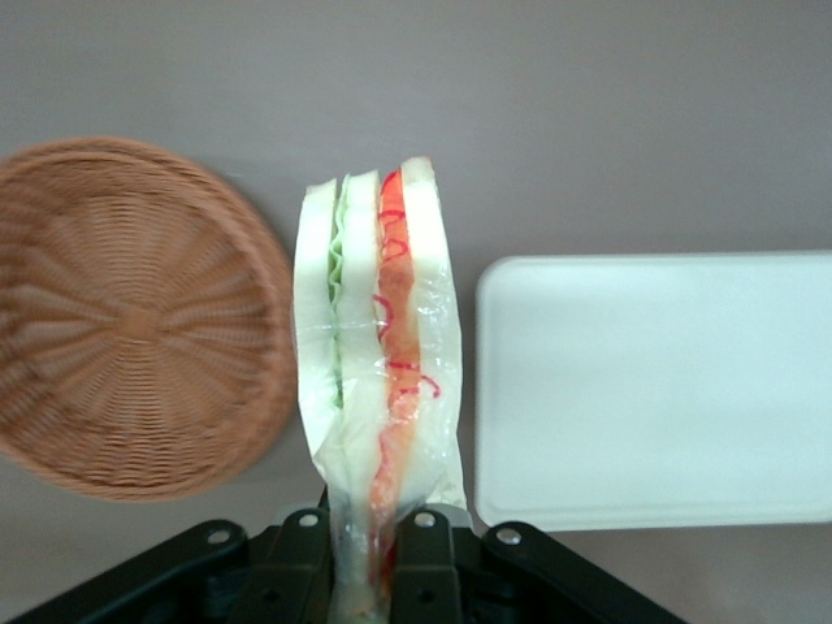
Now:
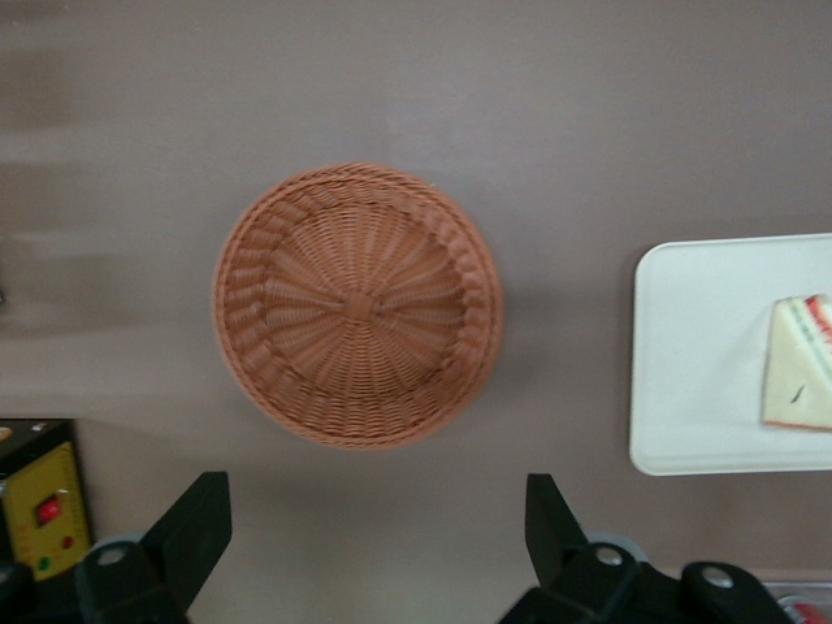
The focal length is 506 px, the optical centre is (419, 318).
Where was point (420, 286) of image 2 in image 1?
[216, 299]
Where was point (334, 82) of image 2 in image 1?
[102, 35]
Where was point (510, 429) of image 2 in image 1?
hidden
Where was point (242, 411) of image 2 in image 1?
out of view
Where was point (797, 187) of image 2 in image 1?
[661, 199]
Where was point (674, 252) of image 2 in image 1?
[524, 269]
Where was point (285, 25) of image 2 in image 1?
out of view
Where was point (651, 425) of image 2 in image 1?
[502, 470]
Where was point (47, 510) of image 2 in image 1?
out of view
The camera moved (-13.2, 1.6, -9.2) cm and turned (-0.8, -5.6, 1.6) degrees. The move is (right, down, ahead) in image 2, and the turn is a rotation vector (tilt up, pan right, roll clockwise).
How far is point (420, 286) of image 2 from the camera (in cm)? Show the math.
Same point in image 1: (216, 299)
Lens distortion: small
Corrected for the turn = (216, 299) rotated by (0.8, 5.6, -1.6) degrees = (271, 297)
Parallax in x = 271 - 420 = -149 px
Pixels from centre = 271 - 419 = -148 px
Depth = (focal length × move right - pixels from centre × move ahead) / parallax = (506 × (-13.2) - (-148) × (-9.2)) / (-149) = (-6679.2 - 1361.6) / (-149) = -8040.8 / (-149) = 54.0 cm
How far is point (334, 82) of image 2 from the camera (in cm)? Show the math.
Same point in image 1: (102, 35)
Lens distortion: small
Corrected for the turn = (102, 35) rotated by (0.8, 5.6, -1.6) degrees = (158, 49)
Parallax in x = 158 - 334 = -176 px
Pixels from centre = 158 - 419 = -261 px
Depth = (focal length × move right - pixels from centre × move ahead) / parallax = (506 × (-13.2) - (-261) × (-9.2)) / (-176) = (-6679.2 - 2401.2) / (-176) = -9080.4 / (-176) = 51.6 cm
